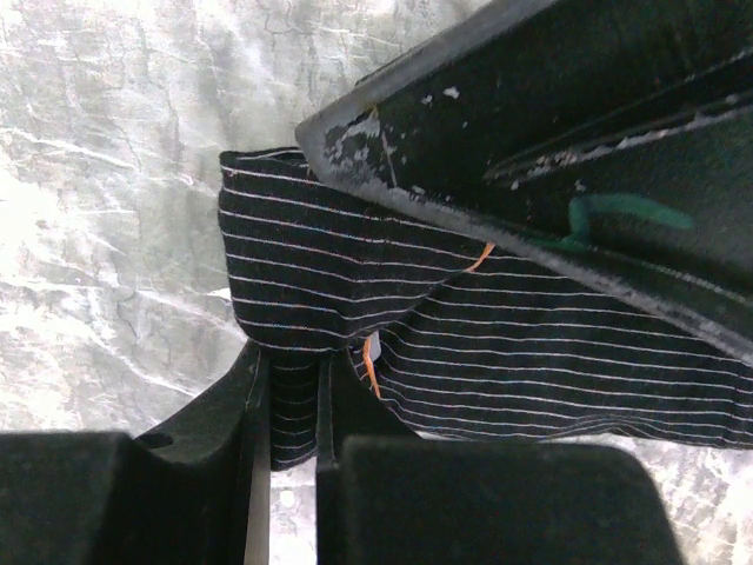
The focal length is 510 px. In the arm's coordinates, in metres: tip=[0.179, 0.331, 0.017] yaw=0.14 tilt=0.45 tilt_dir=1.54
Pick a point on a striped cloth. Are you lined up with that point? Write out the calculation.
Striped cloth: pixel (524, 358)
Where the gripper would land: (298, 324)
Error right in the image ≈ 0.069 m
Error up in the image ≈ -0.008 m
Image right, in the arm's axes = (cos(yaw), sin(yaw)) = (cos(0.14), sin(0.14)) = (0.990, 0.140)
Image up, in the arm's axes = (-sin(yaw), cos(yaw)) = (-0.140, 0.990)
Move = error right × image right + error up × image up = 0.069 × (0.990, 0.140) + (-0.008) × (-0.140, 0.990) = (0.069, 0.002) m
New position = tip + move = (0.179, 0.331) + (0.069, 0.002) = (0.248, 0.333) m
Length of the move = √(0.069² + 0.002²) = 0.069 m
Lined up (within 0.02 m)? 0.069 ≥ 0.02, so no
